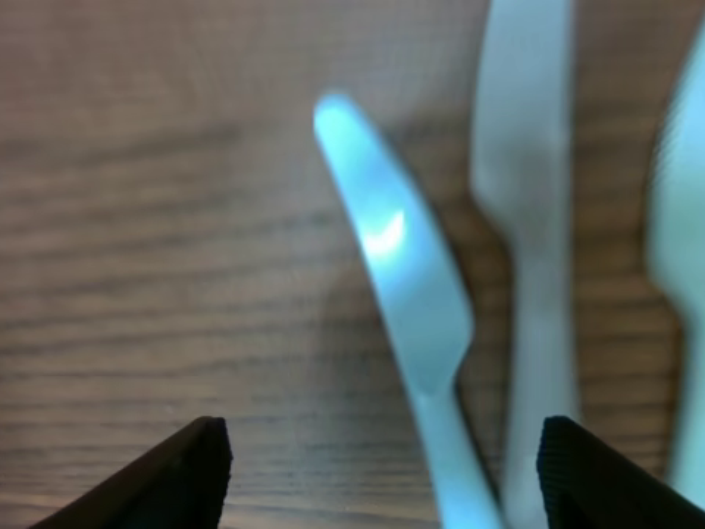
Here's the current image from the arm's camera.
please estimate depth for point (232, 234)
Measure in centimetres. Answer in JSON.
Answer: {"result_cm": 13.8}
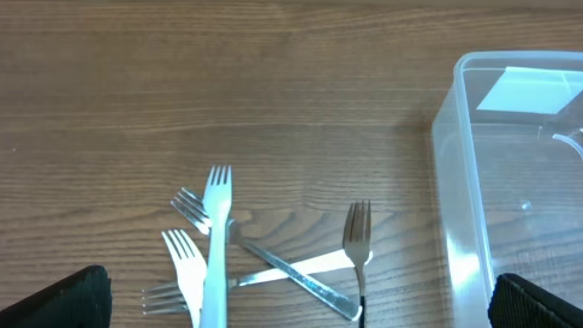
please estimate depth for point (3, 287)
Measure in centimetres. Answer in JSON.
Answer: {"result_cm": 34.0}
